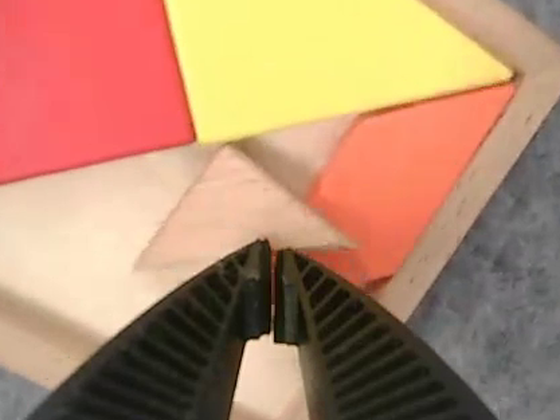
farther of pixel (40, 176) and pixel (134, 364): Pixel (40, 176)
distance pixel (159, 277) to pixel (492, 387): 3.5 inches
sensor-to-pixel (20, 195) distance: 5.3 inches
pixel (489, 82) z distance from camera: 5.0 inches
